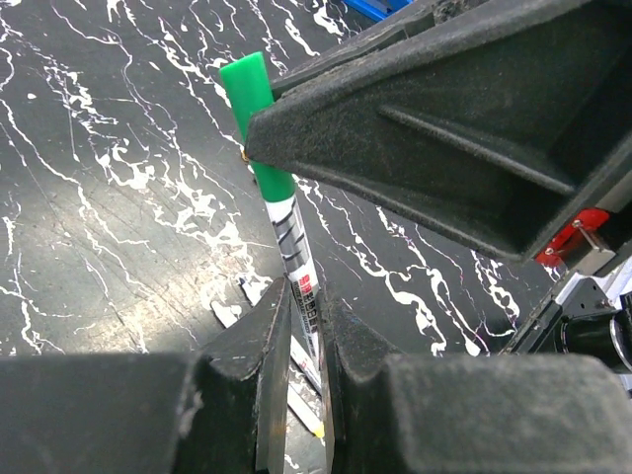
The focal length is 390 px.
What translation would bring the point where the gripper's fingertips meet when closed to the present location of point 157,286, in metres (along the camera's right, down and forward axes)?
(-0.110, 0.016, 0.136)

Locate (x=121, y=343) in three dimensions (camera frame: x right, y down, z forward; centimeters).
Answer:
(-12.8, 7.1, 26.3)

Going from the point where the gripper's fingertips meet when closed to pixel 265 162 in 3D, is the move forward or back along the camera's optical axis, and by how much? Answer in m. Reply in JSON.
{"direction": "back", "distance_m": 0.046}

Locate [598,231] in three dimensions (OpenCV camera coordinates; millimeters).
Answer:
(72, -2, 95)

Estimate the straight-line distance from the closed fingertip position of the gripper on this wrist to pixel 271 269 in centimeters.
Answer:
17.8

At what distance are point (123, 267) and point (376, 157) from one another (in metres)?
0.240

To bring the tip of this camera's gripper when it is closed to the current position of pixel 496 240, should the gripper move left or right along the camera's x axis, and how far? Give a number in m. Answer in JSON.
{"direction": "right", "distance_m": 0.052}

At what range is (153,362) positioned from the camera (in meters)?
0.034

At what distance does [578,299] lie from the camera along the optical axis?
45.0 cm

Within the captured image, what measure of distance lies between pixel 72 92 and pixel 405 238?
1.059 feet

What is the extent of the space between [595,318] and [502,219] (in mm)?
378

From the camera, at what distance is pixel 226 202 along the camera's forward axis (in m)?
0.330

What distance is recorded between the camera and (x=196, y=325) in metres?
0.286

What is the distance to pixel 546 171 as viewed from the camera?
91 mm

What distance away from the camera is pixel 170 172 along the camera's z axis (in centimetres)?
32.0

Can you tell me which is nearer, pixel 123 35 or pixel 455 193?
pixel 455 193

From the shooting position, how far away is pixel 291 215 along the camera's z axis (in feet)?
0.398

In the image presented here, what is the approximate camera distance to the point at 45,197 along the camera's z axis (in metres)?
0.276

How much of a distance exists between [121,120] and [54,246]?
11.7cm

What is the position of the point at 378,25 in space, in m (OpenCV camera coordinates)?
(0.019, -0.057, 0.102)

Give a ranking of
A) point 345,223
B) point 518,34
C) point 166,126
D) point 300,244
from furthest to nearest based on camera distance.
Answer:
point 345,223 → point 166,126 → point 300,244 → point 518,34

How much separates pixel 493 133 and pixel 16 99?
0.343 m

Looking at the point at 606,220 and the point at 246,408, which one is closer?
the point at 246,408

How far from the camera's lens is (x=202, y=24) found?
0.387 meters

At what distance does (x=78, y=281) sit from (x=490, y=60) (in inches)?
10.97

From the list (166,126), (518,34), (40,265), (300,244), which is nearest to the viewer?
(518,34)

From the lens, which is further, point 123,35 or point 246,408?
point 123,35
